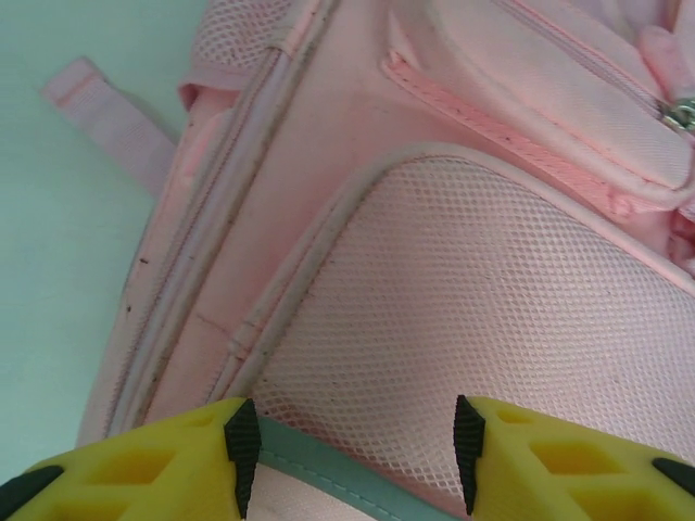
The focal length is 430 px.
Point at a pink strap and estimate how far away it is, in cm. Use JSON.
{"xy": [110, 121], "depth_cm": 20.3}
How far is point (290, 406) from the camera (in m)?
0.101
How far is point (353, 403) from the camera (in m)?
0.103
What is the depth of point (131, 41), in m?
0.207
